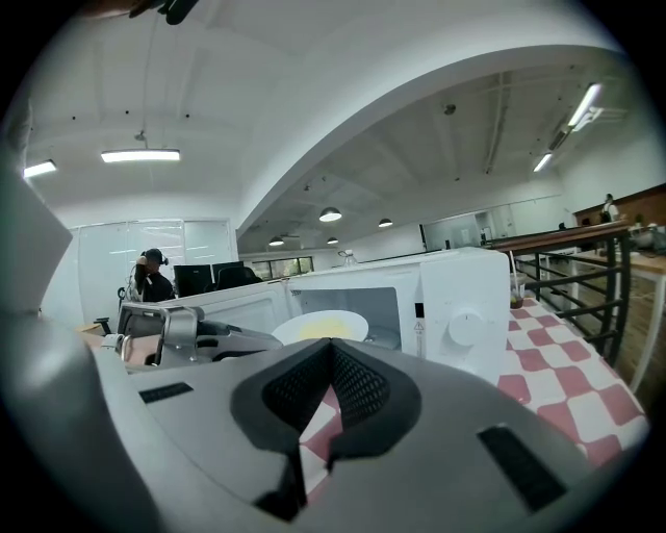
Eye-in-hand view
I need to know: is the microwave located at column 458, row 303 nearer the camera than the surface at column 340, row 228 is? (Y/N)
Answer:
Y
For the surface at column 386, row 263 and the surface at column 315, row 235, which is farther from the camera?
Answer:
The surface at column 315, row 235
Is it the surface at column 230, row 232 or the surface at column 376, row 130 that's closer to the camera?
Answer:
The surface at column 376, row 130
